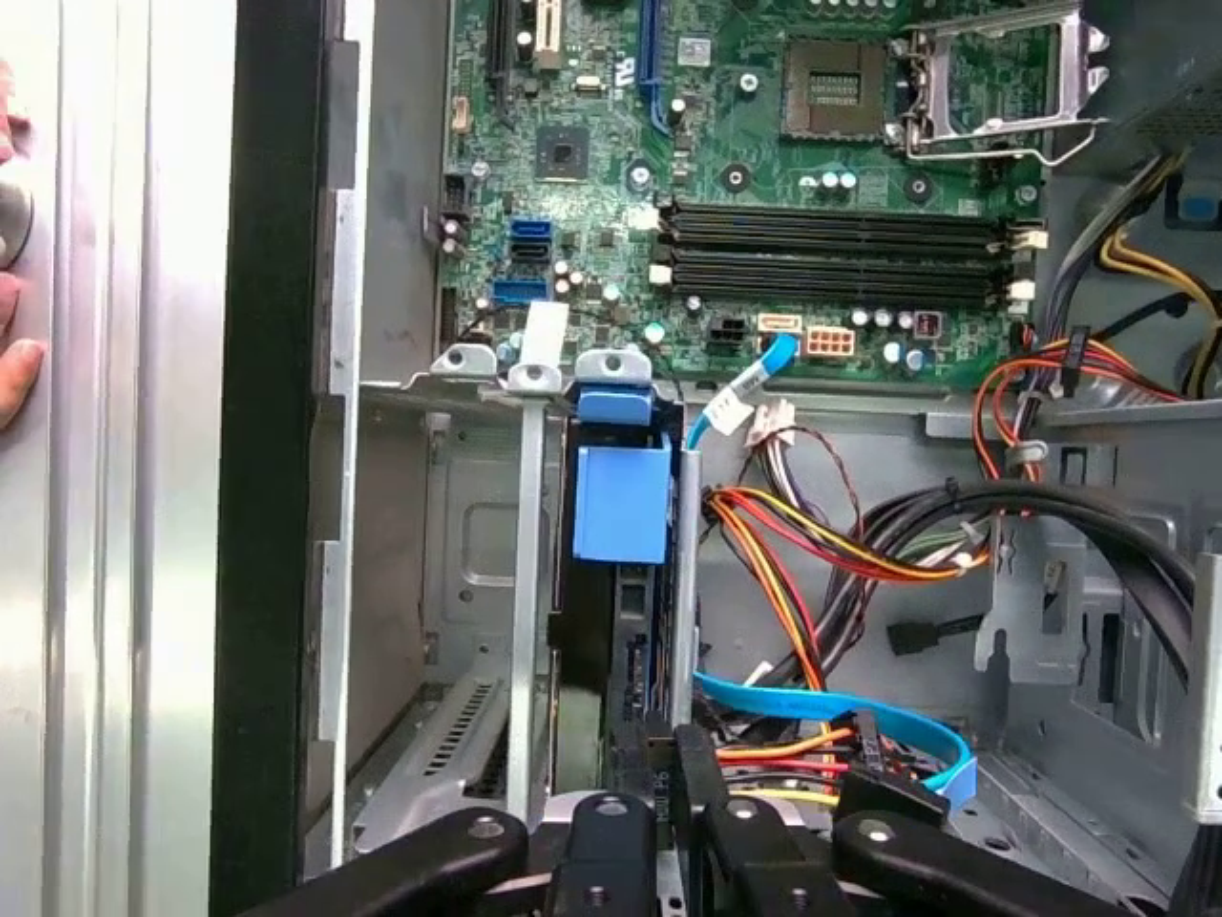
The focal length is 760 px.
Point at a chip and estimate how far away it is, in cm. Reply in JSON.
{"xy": [833, 77], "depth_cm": 30.4}
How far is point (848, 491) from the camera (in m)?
0.321
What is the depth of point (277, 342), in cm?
15.7
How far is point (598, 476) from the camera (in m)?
0.172
